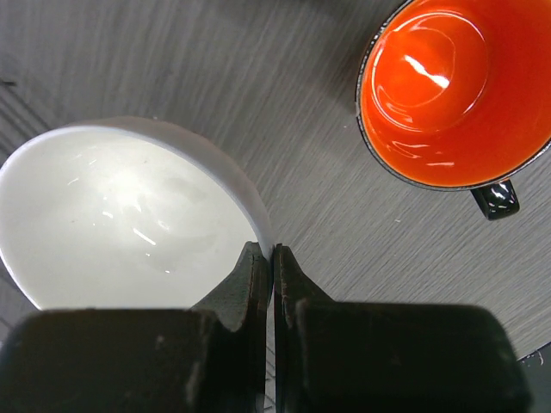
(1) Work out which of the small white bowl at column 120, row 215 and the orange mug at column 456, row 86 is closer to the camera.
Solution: Should be the small white bowl.
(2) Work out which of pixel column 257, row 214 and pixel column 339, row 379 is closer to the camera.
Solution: Should be pixel column 339, row 379.
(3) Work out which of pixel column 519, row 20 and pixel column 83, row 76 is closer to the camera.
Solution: Should be pixel column 519, row 20.
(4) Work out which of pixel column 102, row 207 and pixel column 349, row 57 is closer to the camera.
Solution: Should be pixel column 102, row 207.
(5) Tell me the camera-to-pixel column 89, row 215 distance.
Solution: Maybe 16.7 cm.
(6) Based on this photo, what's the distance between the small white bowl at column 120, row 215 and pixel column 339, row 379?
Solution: Approximately 16.9 cm.
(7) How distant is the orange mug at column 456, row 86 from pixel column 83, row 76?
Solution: ~27.0 cm
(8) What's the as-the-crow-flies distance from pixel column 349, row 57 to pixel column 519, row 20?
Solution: ~9.3 cm
